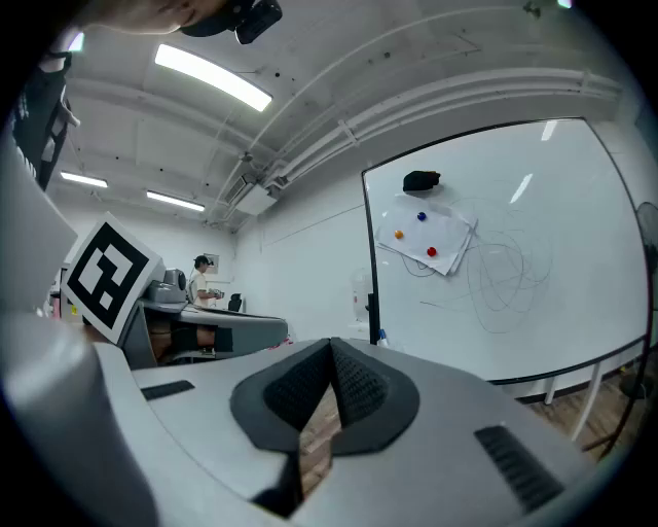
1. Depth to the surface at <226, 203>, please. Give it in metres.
That's 3.021 m.
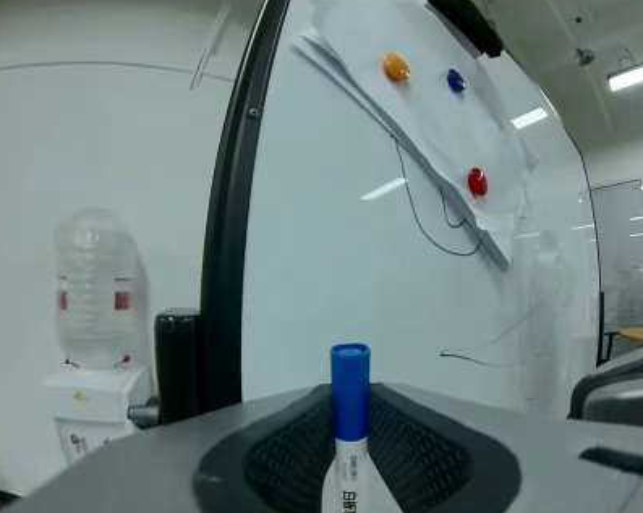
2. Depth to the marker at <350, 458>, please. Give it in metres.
That's 0.093 m.
